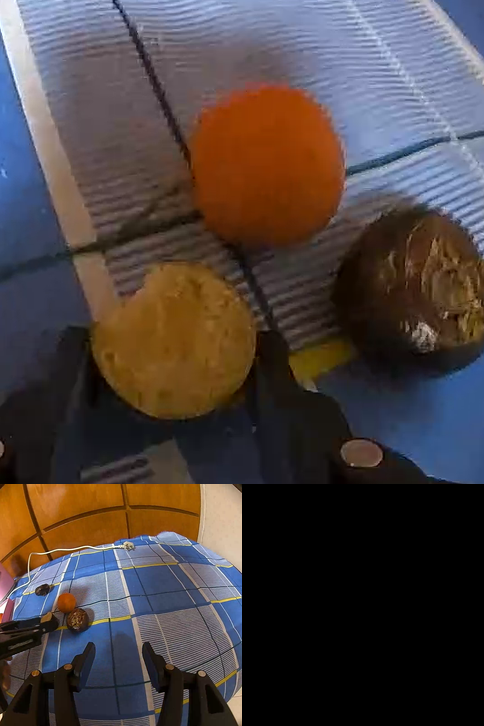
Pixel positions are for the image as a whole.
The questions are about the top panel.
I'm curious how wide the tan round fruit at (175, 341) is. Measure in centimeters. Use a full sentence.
The real width of the tan round fruit at (175, 341) is roughly 3.2 centimeters.
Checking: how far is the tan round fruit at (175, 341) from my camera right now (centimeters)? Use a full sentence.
The camera is separated from the tan round fruit at (175, 341) by 10.6 centimeters.
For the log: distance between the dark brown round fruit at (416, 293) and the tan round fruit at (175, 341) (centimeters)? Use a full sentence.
The 3D distance between the dark brown round fruit at (416, 293) and the tan round fruit at (175, 341) comes to 5.9 centimeters.
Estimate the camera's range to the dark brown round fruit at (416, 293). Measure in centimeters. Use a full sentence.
The dark brown round fruit at (416, 293) has a depth from the camera of 12.1 centimeters.
